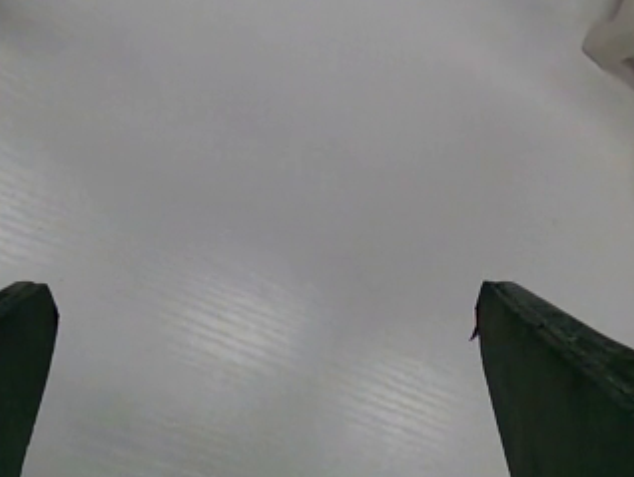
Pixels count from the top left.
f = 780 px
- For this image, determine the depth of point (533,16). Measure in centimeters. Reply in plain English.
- In camera coordinates, point (533,16) has a depth of 41.2 cm.
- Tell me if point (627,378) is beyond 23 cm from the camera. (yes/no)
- no
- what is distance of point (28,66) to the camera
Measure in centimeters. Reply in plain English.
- In this image, the depth of point (28,66) is roughly 30.1 cm.
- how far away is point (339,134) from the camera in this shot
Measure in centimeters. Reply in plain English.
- The range from the camera to point (339,134) is 35.9 cm.
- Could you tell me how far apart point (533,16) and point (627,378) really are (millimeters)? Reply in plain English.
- distance from point (533,16) to point (627,378) is roughly 352 mm
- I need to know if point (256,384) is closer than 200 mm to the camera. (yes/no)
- no
